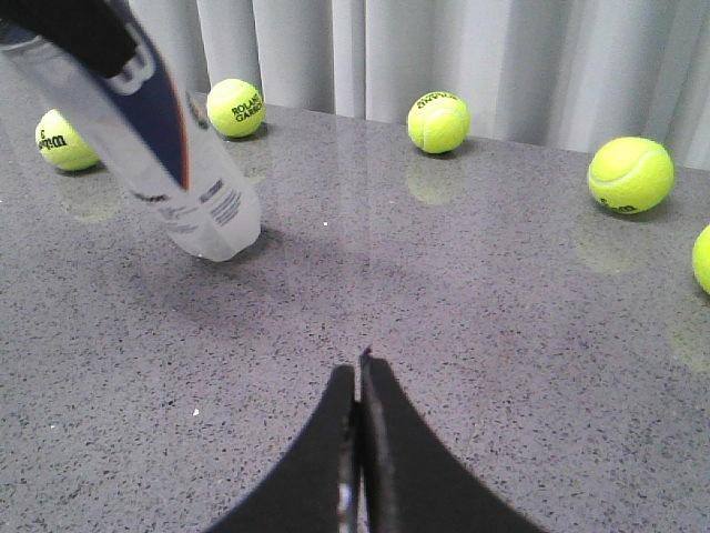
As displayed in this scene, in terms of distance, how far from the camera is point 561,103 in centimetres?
62.7

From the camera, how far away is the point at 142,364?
34.9 centimetres

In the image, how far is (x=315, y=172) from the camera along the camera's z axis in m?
0.592

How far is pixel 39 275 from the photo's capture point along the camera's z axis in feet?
1.424

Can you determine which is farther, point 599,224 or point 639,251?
point 599,224

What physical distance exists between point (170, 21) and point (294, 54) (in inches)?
9.06

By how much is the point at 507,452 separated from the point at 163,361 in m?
0.215

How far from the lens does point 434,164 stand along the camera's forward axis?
606 mm

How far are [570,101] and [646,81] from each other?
0.075 meters

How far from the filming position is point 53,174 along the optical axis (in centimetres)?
59.4

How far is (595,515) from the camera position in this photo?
26.1cm

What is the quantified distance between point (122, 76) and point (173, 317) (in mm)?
168

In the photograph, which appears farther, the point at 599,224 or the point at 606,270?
the point at 599,224

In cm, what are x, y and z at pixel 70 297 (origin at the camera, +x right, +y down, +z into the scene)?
(-21.0, 3.2, 41.1)

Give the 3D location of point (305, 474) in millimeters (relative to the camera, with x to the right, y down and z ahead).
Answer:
(-6, 30, 74)

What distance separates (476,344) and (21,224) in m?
0.418

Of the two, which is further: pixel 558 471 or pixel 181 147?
pixel 181 147

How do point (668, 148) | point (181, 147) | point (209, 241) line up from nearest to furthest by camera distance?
1. point (181, 147)
2. point (209, 241)
3. point (668, 148)

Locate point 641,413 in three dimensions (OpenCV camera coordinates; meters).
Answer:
(0.164, 0.090, 0.311)

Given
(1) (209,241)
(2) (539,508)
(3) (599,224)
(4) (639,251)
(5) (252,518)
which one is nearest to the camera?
(5) (252,518)

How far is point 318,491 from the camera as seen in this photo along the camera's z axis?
0.228ft

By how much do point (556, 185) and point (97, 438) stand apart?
1.515 feet

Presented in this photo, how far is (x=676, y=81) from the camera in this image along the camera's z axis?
574 millimetres
